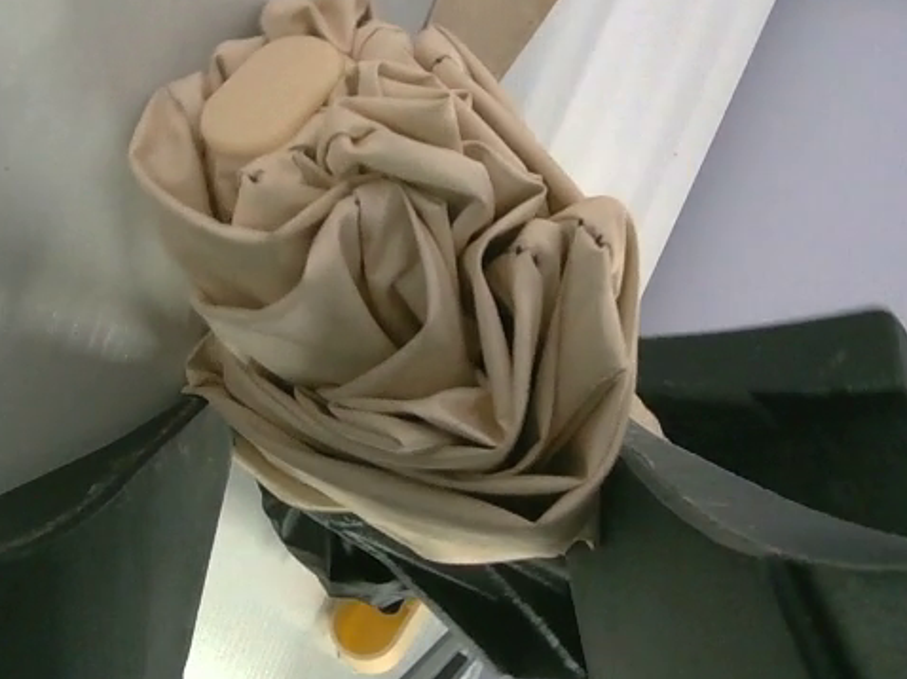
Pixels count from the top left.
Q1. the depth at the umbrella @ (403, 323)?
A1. 4.3 in, roughly.

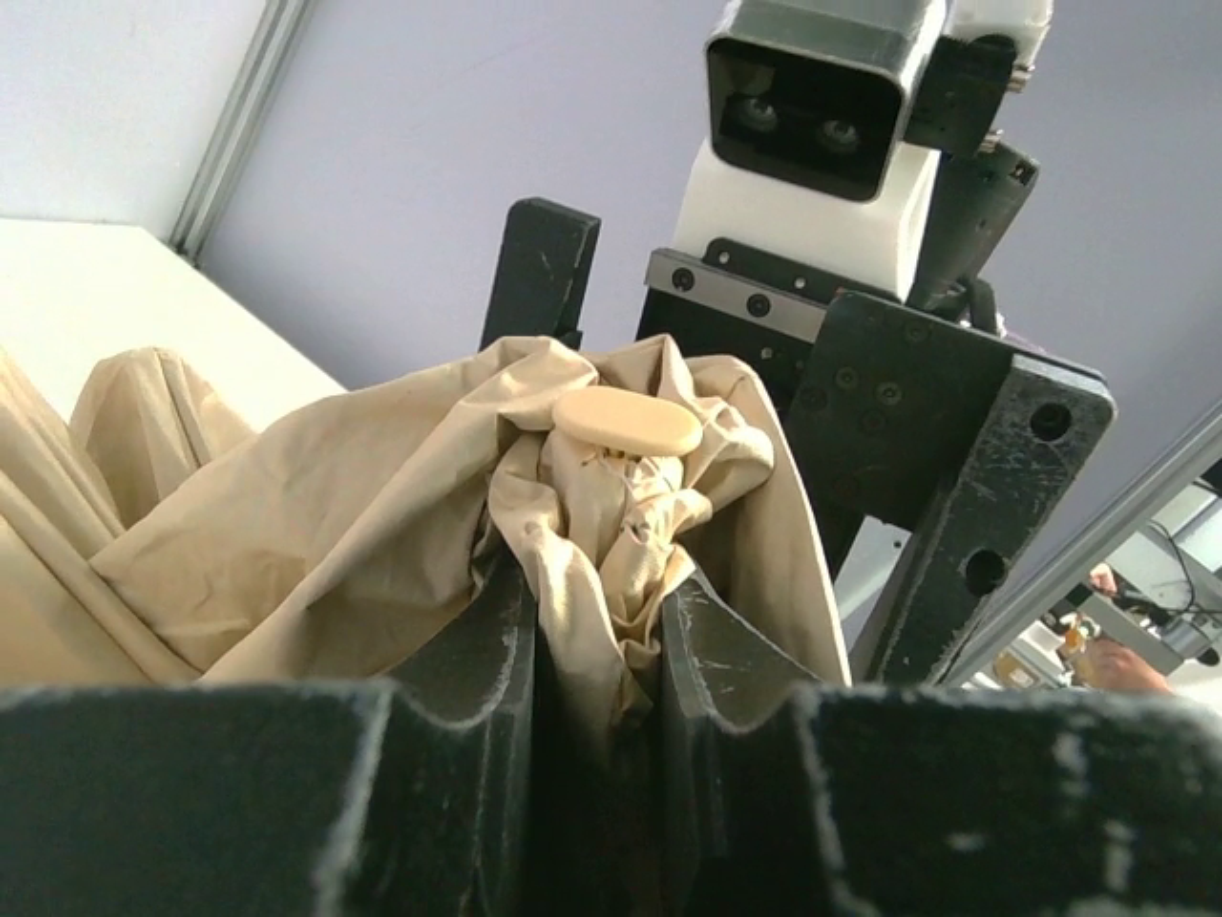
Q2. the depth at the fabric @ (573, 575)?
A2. 4.3 in, roughly.

